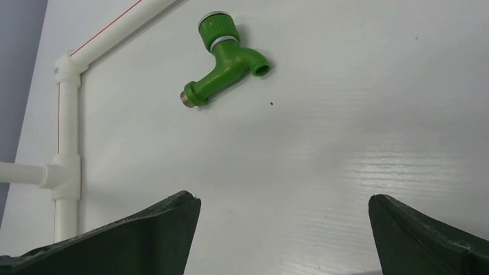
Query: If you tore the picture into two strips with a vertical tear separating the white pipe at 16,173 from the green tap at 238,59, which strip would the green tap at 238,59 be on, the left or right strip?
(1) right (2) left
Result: 1
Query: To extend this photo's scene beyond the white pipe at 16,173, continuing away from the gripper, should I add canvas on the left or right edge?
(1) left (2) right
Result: 1
